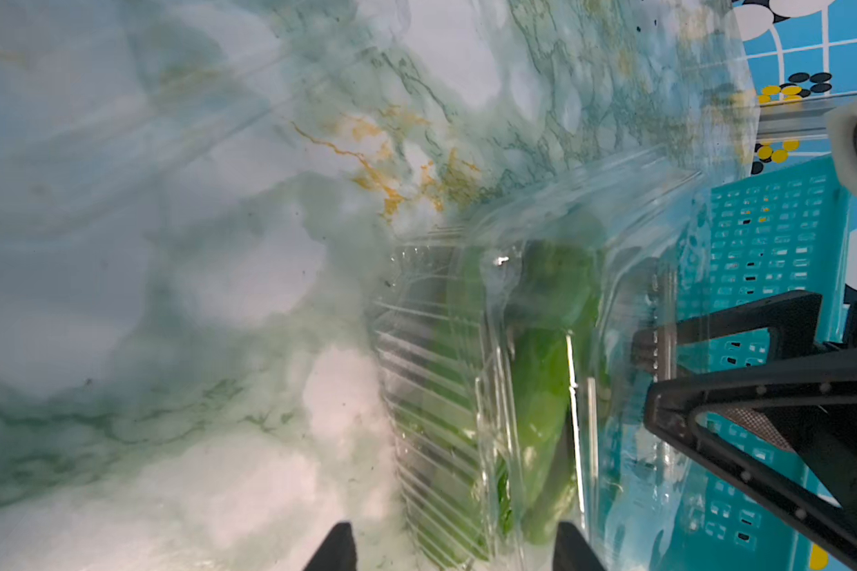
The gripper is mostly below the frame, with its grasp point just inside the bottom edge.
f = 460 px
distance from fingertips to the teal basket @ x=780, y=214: 0.345 metres
